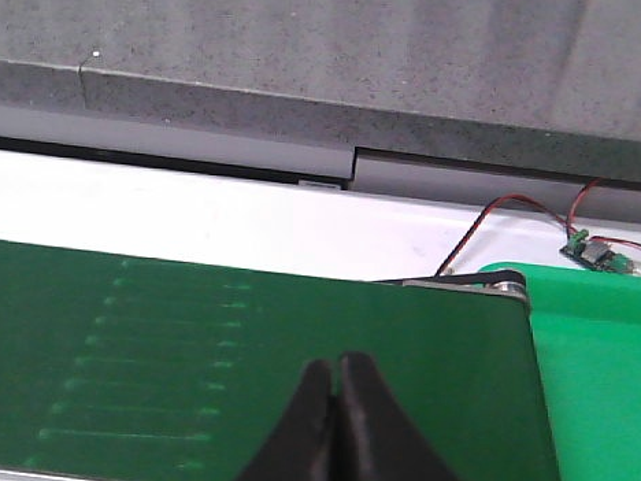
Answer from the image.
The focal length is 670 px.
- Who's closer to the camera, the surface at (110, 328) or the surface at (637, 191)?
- the surface at (110, 328)
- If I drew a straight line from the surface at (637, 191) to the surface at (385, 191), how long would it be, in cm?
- 21.5 centimetres
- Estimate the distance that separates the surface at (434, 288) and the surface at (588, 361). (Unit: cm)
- 13.4 centimetres
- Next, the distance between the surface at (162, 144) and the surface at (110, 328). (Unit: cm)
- 26.8 centimetres
